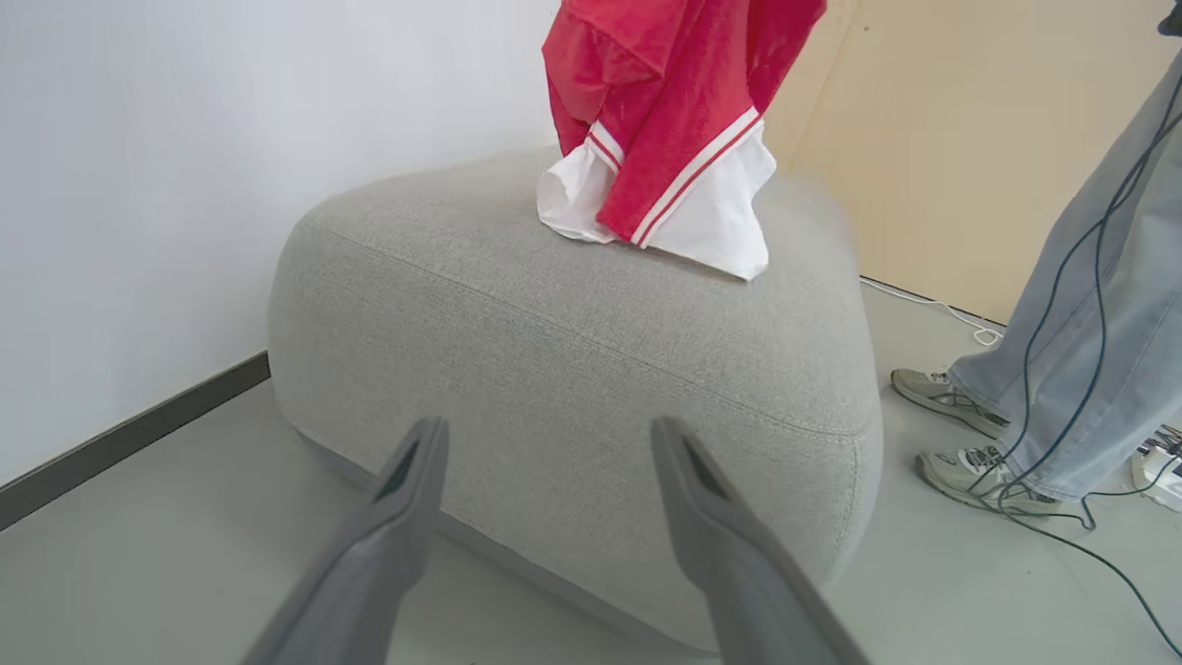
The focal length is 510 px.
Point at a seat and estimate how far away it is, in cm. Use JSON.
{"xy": [562, 341], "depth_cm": 37.1}
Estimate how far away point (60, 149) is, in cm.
41.4
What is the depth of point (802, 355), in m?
0.369
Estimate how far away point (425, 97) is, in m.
0.792
